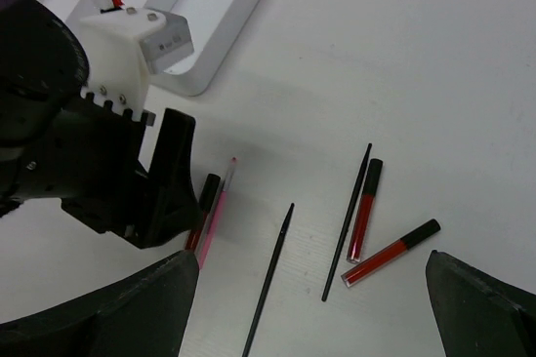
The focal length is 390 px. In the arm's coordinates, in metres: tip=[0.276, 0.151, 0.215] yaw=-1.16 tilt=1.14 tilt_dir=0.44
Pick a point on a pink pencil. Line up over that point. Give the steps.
Pink pencil: at (211, 225)
Spot straight below the gripper: (326, 292)
Offset right in the picture ~ -0.111 m
Offset up in the picture ~ 0.065 m
Picture right, in the arm's axes = (cos(yaw), sin(yaw)) = (cos(-1.16), sin(-1.16)) = (0.399, -0.917)
Picture up, in the arm's axes = (-sin(yaw), cos(yaw)) = (0.917, 0.399)
Move = offset right * picture right + offset up * picture up = -0.111 * (0.399, -0.917) + 0.065 * (0.917, 0.399) = (0.015, 0.128) m
Goal = tip + move = (0.276, 0.151) + (0.015, 0.128) = (0.291, 0.279) m
Length of the move = sqrt(0.015**2 + 0.128**2) = 0.129 m
Lined up to begin with (within 0.02 m)? 0.129 >= 0.02, so no
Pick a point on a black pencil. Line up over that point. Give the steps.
Black pencil: at (287, 220)
Spot straight below the gripper: (326, 292)
Offset right in the picture ~ -0.037 m
Offset up in the picture ~ 0.068 m
Picture right, in the arm's axes = (cos(yaw), sin(yaw)) = (cos(-1.16), sin(-1.16)) = (0.399, -0.917)
Picture up, in the arm's axes = (-sin(yaw), cos(yaw)) = (0.917, 0.399)
Move = offset right * picture right + offset up * picture up = -0.037 * (0.399, -0.917) + 0.068 * (0.917, 0.399) = (0.048, 0.061) m
Goal = tip + move = (0.276, 0.151) + (0.048, 0.061) = (0.324, 0.212) m
Length of the move = sqrt(0.048**2 + 0.061**2) = 0.078 m
Lined up to begin with (within 0.02 m)? 0.078 >= 0.02, so no
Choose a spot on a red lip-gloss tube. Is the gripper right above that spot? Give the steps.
Red lip-gloss tube: at (431, 228)
Spot straight below the gripper: (326, 292)
Offset right in the picture ~ 0.097 m
Offset up in the picture ~ 0.056 m
Picture right, in the arm's axes = (cos(yaw), sin(yaw)) = (cos(-1.16), sin(-1.16)) = (0.399, -0.917)
Picture up, in the arm's axes = (-sin(yaw), cos(yaw)) = (0.917, 0.399)
Move = offset right * picture right + offset up * picture up = 0.097 * (0.399, -0.917) + 0.056 * (0.917, 0.399) = (0.090, -0.067) m
Goal = tip + move = (0.276, 0.151) + (0.090, -0.067) = (0.366, 0.084) m
Length of the move = sqrt(0.090**2 + (-0.067)**2) = 0.112 m
Lined up (within 0.02 m)? 0.112 >= 0.02, so no
